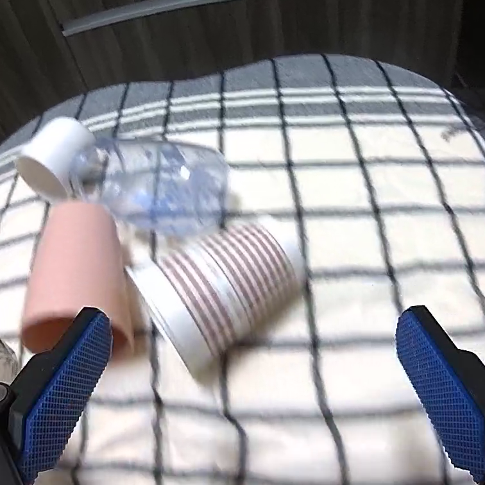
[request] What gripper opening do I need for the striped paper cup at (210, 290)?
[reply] 62 millimeters.
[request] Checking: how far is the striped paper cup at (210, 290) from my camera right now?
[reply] 207 millimeters.
